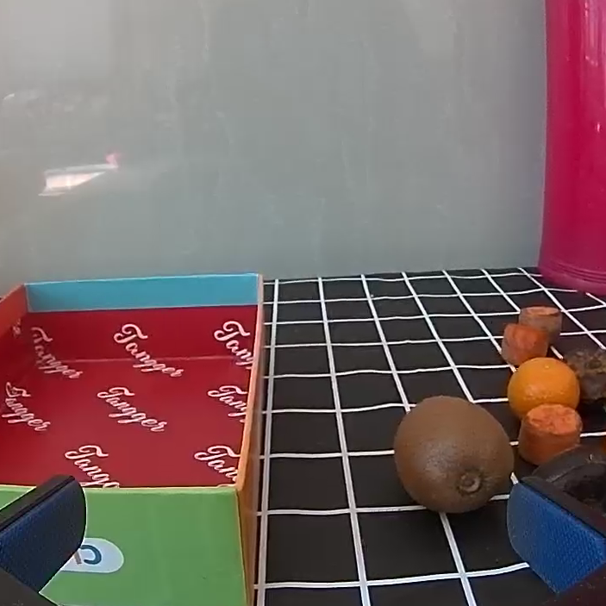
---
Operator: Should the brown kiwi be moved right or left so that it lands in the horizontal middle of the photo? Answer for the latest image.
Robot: Left.
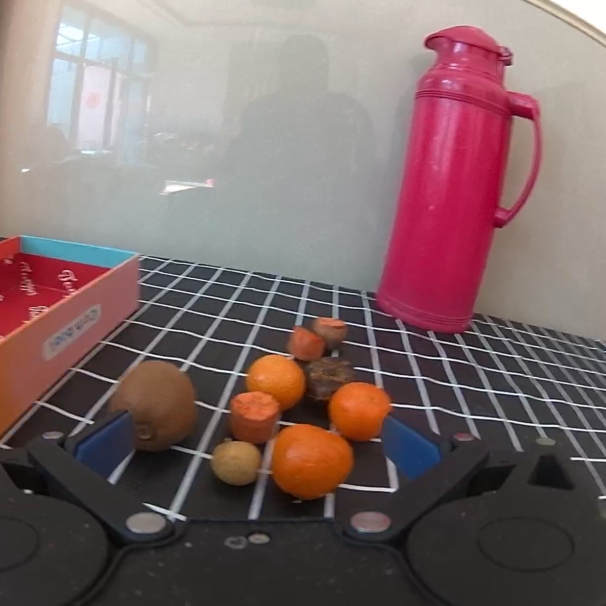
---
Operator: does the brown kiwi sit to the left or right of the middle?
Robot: Left.
